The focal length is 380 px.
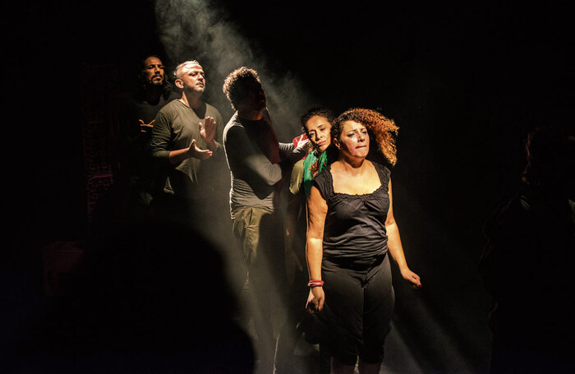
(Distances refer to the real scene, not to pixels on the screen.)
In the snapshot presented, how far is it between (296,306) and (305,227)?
26.5 inches

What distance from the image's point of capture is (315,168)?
9.63 ft

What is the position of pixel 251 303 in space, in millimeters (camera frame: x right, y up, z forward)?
(-310, -1011, 3320)

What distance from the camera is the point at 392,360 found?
3375 mm

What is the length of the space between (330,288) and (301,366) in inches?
38.9

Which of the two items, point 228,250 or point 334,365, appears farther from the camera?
point 228,250

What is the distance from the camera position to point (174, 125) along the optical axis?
3.14m

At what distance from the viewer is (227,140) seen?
3104mm

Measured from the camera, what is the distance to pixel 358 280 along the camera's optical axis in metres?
2.63

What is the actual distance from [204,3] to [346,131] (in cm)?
170

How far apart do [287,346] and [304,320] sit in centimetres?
46

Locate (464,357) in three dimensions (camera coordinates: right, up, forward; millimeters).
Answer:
(1533, -1479, 3316)

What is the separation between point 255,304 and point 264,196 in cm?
96

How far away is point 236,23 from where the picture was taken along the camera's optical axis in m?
3.23

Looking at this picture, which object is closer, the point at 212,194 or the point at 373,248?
the point at 373,248

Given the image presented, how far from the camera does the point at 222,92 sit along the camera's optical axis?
327cm

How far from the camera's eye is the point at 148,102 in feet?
10.5

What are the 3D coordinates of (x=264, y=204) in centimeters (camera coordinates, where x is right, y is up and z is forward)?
(-19, -14, 315)

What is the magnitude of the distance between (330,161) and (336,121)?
0.31 m

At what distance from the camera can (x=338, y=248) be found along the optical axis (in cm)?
265
